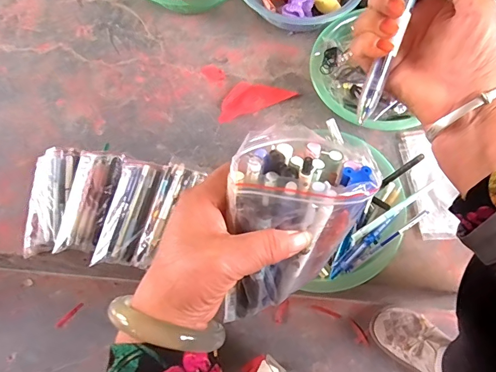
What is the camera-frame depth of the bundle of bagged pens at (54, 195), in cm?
63.7
